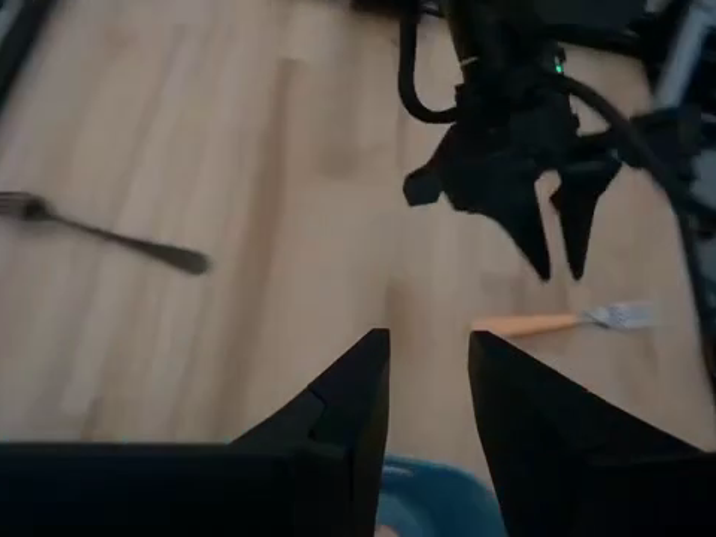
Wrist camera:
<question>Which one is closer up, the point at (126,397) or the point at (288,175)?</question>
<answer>The point at (126,397) is closest.</answer>
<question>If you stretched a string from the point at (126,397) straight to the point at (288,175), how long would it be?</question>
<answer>About 24.9 centimeters.</answer>
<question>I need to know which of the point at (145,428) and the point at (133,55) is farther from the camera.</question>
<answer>It would be the point at (133,55).</answer>
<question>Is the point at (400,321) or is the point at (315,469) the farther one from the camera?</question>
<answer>The point at (400,321) is deeper.</answer>
